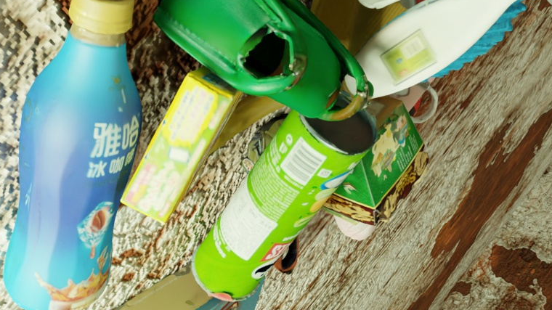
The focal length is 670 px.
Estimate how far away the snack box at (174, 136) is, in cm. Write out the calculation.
Edges: (218, 77), (142, 214)
Real size across the view ≈ 10.4 cm
Apparent size = √((218 - 142)² + (214 - 77)²) = 157 px
Distance = focal length · real size / apparent size = 670 · 10.4 / 157 = 44.4 cm
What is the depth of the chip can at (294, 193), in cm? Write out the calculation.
Edges: (362, 109), (213, 296)
Real size across the view ≈ 20.8 cm
Apparent size = √((362 - 213)² + (296 - 109)²) = 239 px
Distance = focal length · real size / apparent size = 670 · 20.8 / 239 = 58.3 cm
